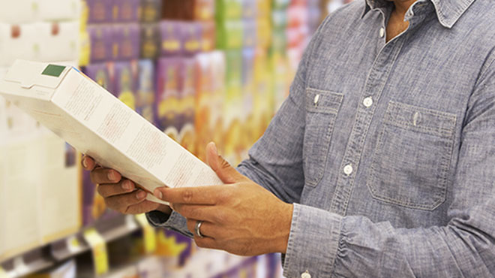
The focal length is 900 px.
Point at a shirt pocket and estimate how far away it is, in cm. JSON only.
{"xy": [412, 157], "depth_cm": 126.9}
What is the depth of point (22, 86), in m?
1.11
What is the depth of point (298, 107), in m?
1.45
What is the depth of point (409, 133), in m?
1.28
